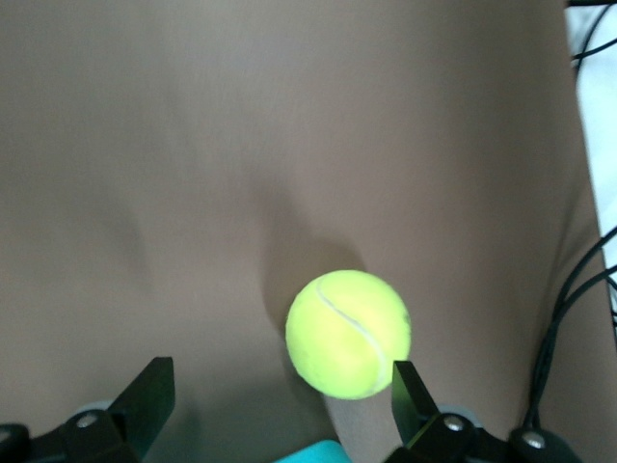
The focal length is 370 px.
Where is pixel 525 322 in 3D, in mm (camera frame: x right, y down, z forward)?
(153, 64, 263)

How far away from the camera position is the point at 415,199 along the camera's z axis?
23.8 centimetres

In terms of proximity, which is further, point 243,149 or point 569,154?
point 569,154

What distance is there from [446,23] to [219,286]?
0.217m

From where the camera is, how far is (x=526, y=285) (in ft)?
0.858

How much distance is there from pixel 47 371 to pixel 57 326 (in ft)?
0.081

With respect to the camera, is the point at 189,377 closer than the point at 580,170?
Yes

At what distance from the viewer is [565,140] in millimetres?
262

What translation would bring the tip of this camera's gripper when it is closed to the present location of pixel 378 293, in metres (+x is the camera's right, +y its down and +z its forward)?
(0.045, -0.029, 0.025)

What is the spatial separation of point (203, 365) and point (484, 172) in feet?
0.707

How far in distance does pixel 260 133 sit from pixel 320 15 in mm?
78

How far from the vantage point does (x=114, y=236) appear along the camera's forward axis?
19.9cm

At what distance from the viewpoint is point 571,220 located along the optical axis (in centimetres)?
26.7

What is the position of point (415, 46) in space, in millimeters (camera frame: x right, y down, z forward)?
(66, -117, 232)

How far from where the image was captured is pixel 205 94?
20.5cm

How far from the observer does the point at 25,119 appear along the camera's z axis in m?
0.187

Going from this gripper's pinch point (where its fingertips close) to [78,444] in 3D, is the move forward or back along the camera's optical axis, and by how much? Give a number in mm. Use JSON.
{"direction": "back", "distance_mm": 67}

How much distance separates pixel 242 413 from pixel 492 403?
173mm

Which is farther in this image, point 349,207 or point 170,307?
point 349,207

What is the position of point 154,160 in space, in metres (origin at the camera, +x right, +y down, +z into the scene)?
(-0.085, -0.039, 0.202)

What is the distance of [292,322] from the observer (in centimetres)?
19.6

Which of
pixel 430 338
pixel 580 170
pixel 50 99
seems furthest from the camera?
pixel 580 170

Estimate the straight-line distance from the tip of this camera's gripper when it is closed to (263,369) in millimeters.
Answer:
64

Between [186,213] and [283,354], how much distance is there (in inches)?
3.96

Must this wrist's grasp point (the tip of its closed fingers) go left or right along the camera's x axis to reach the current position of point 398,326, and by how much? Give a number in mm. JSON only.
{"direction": "right", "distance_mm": 55}

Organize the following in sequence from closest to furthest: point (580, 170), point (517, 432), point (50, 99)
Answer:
point (517, 432)
point (50, 99)
point (580, 170)

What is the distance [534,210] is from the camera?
0.852 feet
